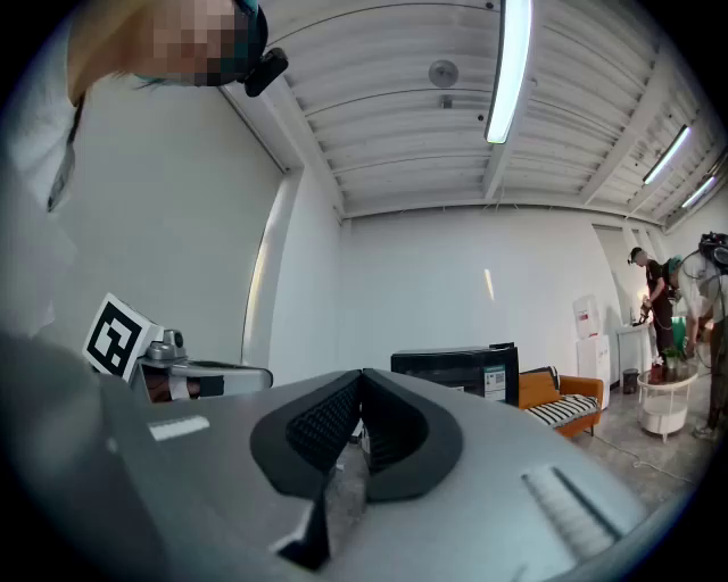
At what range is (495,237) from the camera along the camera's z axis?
1.759 m

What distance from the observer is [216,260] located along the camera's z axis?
853mm

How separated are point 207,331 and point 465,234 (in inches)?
101.41

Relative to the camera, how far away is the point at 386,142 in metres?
1.430

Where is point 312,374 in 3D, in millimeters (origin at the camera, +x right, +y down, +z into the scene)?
(-415, 747, 1319)

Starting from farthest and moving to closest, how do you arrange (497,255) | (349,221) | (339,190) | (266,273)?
(349,221), (339,190), (497,255), (266,273)

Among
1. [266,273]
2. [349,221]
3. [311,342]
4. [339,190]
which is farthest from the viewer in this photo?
[349,221]

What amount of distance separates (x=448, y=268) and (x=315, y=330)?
5.089 ft

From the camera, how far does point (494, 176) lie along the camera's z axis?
1.421m

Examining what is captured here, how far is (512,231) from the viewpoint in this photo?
1.712 meters

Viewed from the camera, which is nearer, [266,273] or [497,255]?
[266,273]

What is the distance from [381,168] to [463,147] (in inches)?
36.82

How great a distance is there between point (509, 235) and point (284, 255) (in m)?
2.474

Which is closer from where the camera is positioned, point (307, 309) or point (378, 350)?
point (307, 309)

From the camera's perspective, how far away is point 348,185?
1.985 metres

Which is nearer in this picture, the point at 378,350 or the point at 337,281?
the point at 378,350

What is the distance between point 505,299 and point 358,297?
1.659 m

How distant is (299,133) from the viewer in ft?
3.951

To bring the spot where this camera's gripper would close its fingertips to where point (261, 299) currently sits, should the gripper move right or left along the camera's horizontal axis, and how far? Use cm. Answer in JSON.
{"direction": "left", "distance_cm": 66.3}

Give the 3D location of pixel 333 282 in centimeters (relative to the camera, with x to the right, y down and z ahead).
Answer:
(-31.8, -3.7, 194.2)

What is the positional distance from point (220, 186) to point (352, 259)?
160.0cm

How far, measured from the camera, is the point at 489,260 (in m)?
1.707

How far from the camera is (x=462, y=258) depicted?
1810 millimetres

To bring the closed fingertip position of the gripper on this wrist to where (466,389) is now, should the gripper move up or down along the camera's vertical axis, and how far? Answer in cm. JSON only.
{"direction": "down", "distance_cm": 24.7}

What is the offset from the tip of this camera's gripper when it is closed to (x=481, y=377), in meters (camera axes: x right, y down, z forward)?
(0.352, 0.213, 0.295)

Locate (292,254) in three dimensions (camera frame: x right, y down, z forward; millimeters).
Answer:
(-519, -239, 1235)

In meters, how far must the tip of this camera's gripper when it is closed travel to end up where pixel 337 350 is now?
1.908
